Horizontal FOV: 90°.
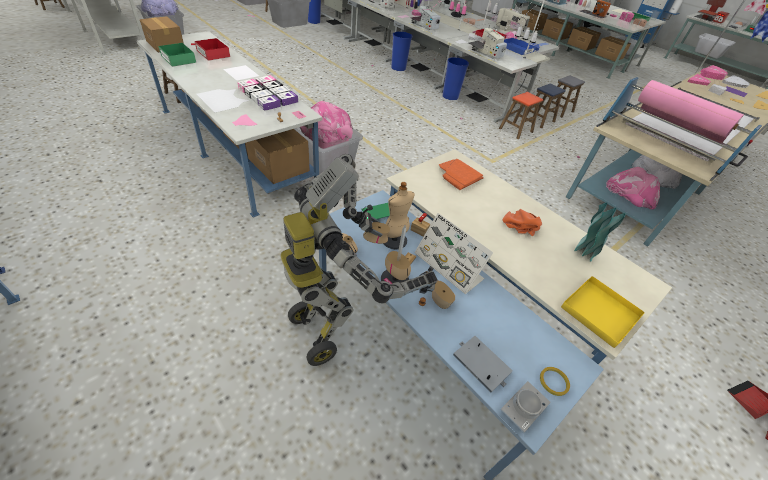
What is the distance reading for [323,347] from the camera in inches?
97.96

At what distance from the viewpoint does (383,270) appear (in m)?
2.326

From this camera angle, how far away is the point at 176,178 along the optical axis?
3.864m

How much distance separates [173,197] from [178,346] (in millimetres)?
1659

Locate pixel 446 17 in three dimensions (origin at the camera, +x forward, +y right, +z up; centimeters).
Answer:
(617.8, 100.8, 358.9)

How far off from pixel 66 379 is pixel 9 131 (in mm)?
3400

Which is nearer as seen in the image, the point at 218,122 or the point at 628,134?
the point at 218,122

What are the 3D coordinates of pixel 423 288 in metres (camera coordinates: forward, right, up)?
(2.010, 0.207, -0.255)

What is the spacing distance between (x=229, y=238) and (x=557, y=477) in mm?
2981

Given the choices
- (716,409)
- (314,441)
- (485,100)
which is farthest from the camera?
(485,100)

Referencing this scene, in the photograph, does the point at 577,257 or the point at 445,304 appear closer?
the point at 445,304

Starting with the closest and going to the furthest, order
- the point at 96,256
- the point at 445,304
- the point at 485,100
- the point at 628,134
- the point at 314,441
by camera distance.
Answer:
the point at 445,304, the point at 314,441, the point at 96,256, the point at 628,134, the point at 485,100

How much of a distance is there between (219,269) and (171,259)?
41.2 centimetres

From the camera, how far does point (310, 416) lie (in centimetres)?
237.7

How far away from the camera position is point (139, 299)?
9.323ft

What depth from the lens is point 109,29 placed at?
229.99 inches

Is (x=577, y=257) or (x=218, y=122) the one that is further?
(x=218, y=122)

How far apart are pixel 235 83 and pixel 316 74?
2558 mm

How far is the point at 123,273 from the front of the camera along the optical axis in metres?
2.991

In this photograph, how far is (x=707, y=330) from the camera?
315.7cm

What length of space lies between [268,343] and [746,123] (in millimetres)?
5187

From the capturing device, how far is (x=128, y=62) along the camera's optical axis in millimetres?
5614

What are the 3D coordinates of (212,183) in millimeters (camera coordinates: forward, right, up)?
(3864, -1730, 570)
